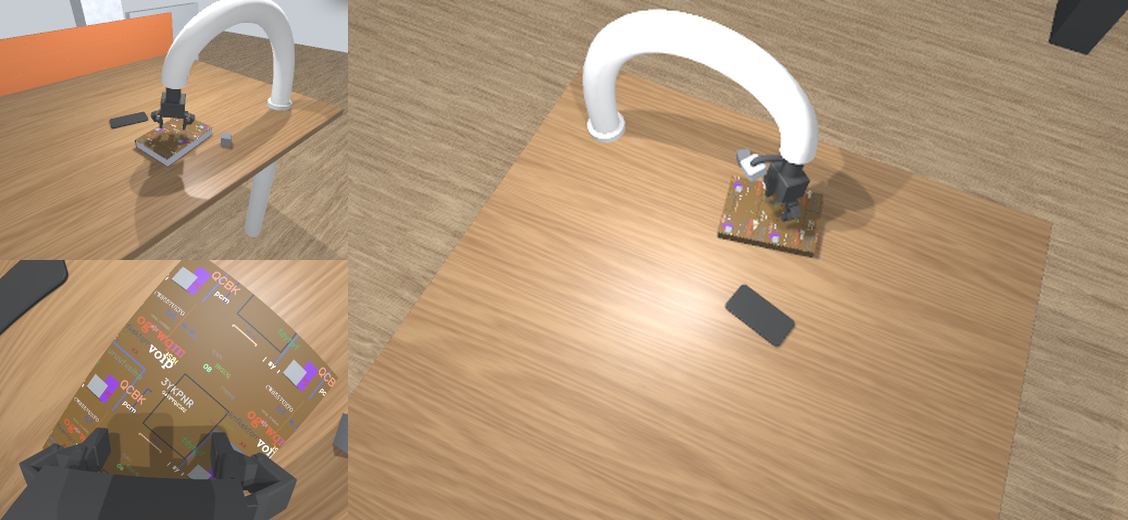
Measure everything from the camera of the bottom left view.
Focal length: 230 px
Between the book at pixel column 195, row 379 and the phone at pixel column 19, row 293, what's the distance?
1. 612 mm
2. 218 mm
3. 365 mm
2. 218 mm
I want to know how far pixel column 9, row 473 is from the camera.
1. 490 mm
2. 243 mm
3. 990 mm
2. 243 mm
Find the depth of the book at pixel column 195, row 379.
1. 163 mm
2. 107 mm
1. 163 mm
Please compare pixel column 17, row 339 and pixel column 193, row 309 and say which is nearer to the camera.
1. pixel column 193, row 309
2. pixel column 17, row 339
1. pixel column 193, row 309
